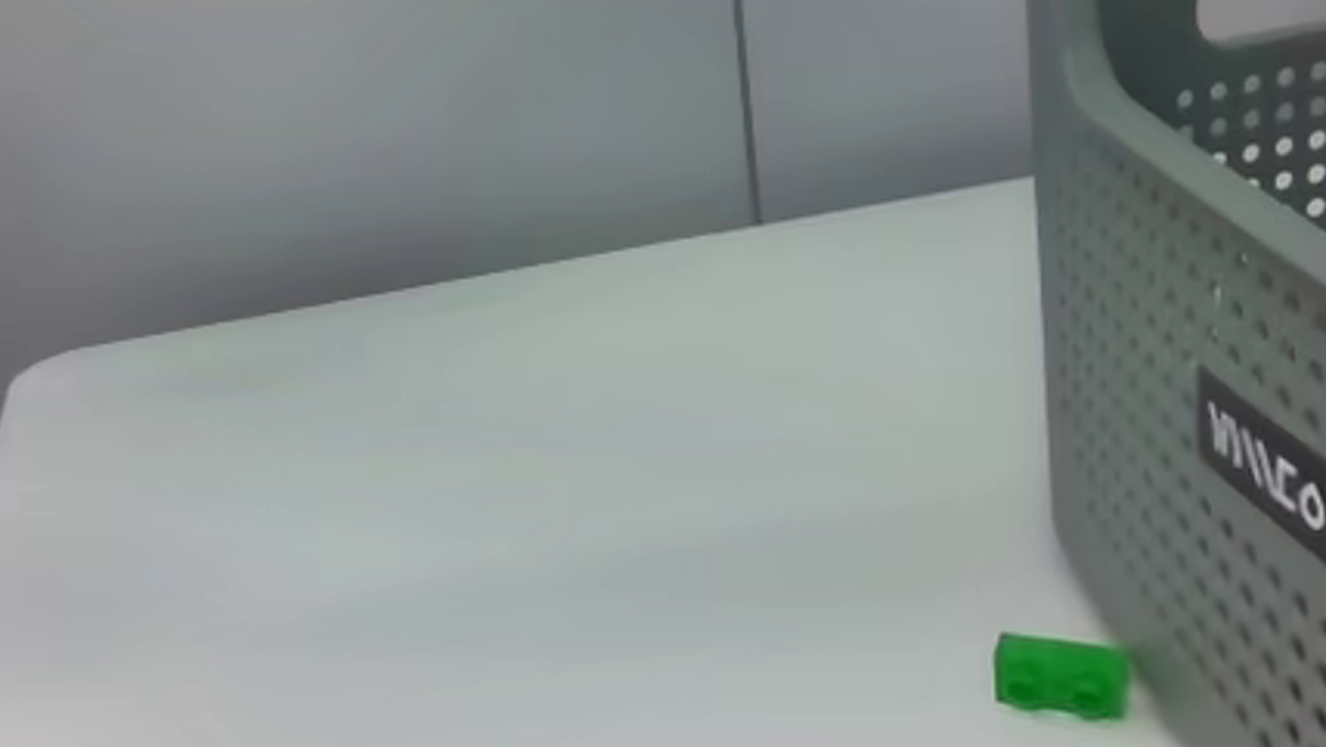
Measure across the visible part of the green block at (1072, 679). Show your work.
Physical size: about 3.0 cm
Opposite edges: (996, 669), (1125, 686)
Size in pixels = sqrt((1125 - 996)^2 + (686 - 669)^2) = 130 px
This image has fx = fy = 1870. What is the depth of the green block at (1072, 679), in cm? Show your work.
Distance from the camera = focal length * physical size / size in pixels = 1870 * 3.0 / 130 = 43.2 cm
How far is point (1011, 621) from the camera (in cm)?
50.5
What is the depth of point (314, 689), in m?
0.527
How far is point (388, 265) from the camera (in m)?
0.813
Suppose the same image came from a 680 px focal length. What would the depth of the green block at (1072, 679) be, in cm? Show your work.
Distance from the camera = focal length * physical size / size in pixels = 680 * 3.0 / 130 = 15.7 cm
